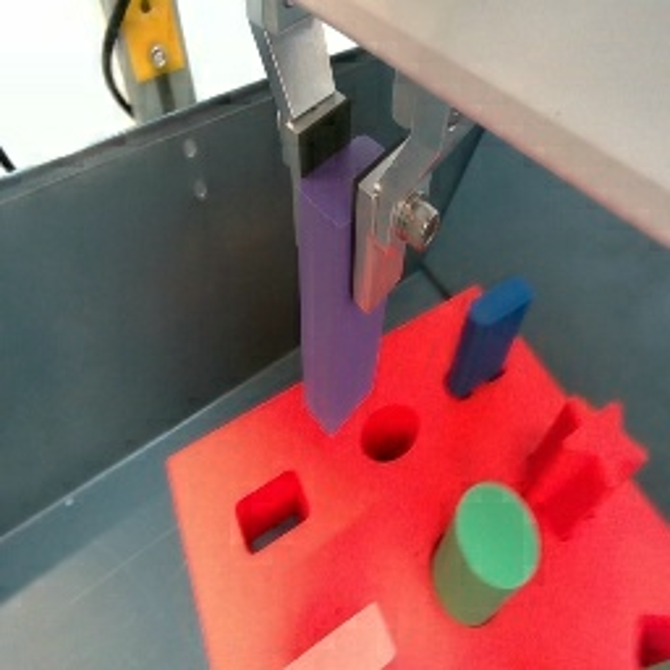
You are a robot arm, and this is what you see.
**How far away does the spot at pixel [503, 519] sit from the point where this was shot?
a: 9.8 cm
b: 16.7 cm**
b

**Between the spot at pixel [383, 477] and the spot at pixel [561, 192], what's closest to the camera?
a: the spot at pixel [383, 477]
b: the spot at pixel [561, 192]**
a

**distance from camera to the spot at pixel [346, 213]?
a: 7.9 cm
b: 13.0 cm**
b

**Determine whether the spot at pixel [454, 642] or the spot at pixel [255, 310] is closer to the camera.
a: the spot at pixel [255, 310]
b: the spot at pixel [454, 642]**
b

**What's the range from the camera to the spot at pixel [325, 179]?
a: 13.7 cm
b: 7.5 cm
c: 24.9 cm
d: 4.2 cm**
a

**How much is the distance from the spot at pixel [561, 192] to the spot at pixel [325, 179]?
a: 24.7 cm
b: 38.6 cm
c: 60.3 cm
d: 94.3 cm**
a

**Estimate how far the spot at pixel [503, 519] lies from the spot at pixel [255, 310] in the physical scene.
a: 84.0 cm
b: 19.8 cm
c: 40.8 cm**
b

